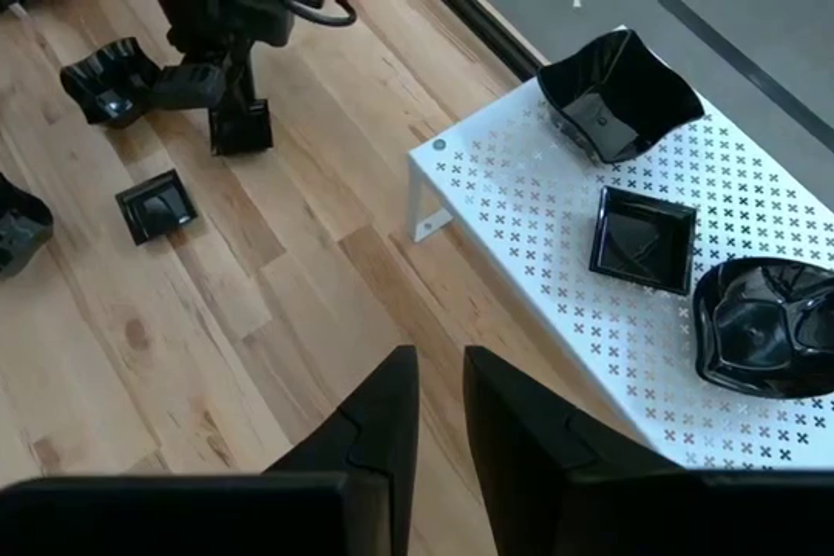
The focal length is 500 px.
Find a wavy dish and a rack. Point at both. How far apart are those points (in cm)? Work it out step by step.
Wavy dish: at (618, 93), depth ≈ 36.4 cm
Rack: at (544, 233), depth ≈ 34.2 cm
Gap across the image ≈ 12.1 cm
Depth gap = 36.4 - 34.2 = 2.2 cm
Total distance = √(gap across the image² + depth gap²) = √(12.1² + 2.2²) = 12.3 cm
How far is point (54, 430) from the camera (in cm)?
42.2
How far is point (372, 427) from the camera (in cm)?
6.8
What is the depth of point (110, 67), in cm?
51.3
